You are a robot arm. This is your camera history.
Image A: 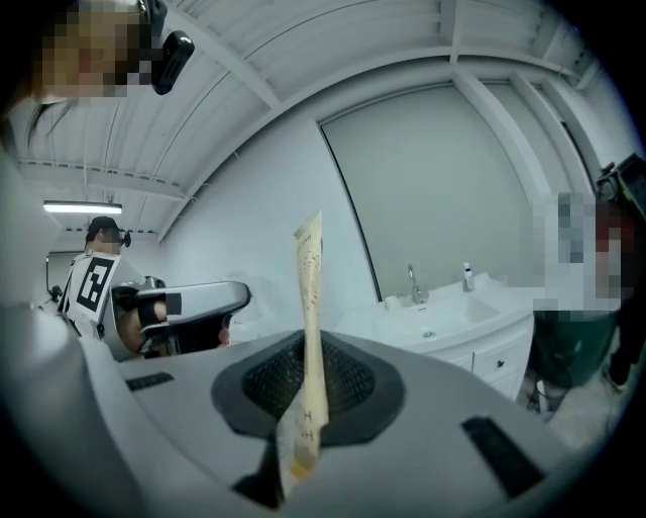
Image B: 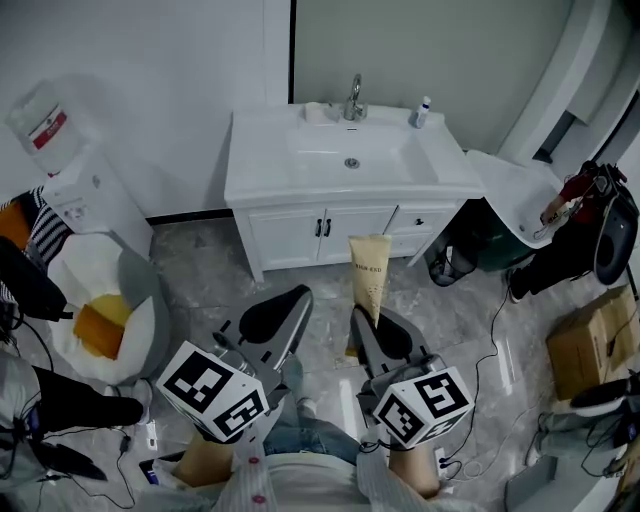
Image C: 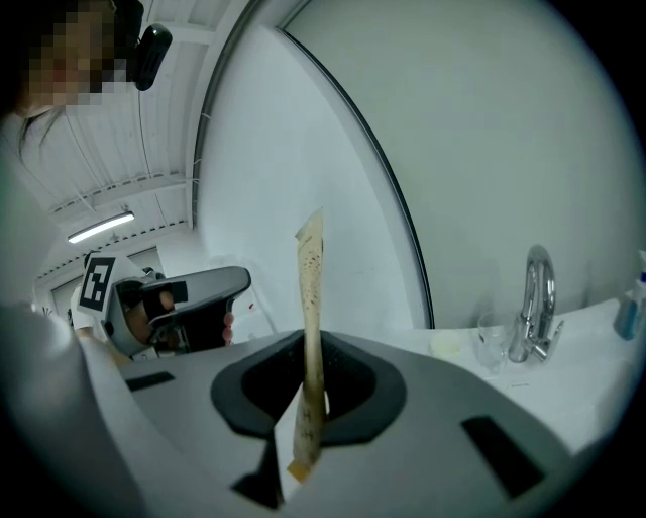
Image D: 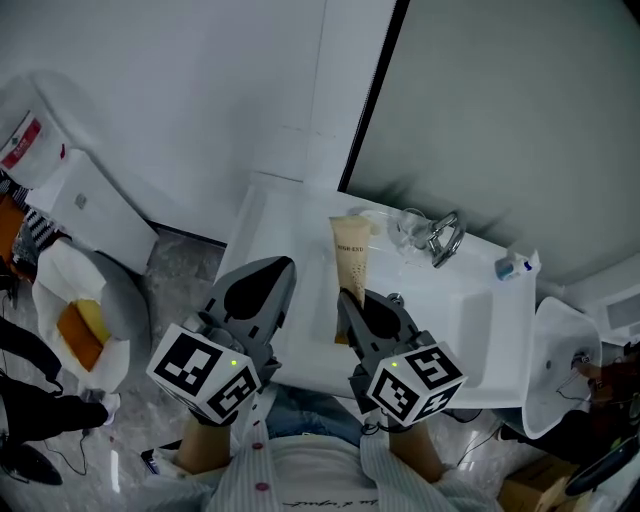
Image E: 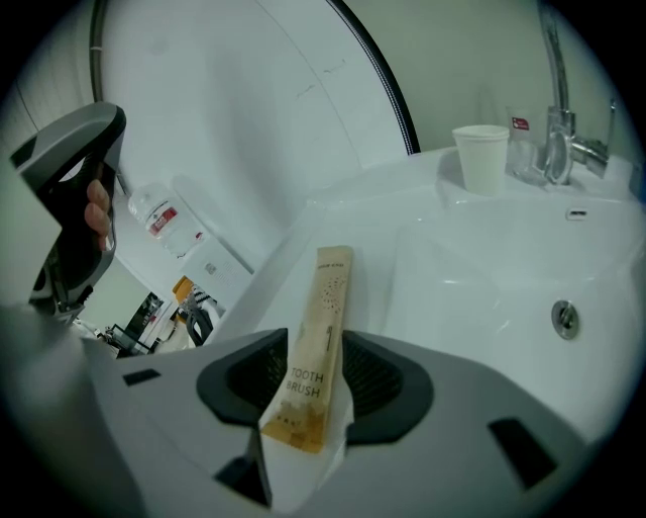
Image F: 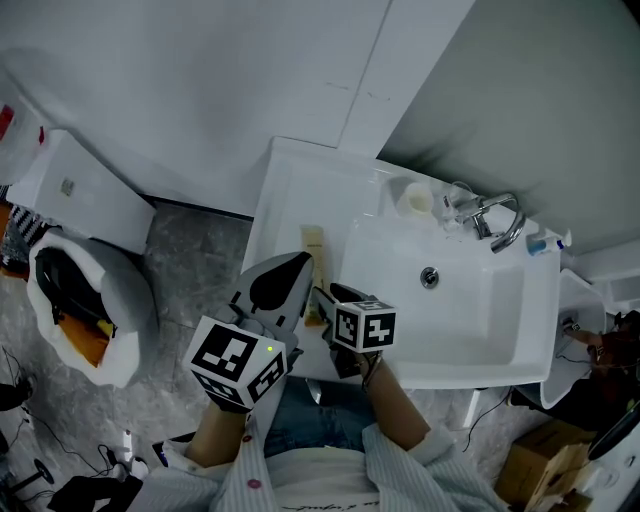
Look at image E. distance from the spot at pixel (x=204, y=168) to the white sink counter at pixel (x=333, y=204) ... 0.54 meters.
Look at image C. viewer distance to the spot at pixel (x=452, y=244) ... 0.35 meters.
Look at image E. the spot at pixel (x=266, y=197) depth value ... 0.45 meters.
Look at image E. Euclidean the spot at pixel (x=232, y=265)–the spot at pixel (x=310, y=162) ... 0.80 meters.
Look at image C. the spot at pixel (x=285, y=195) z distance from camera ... 0.55 meters.
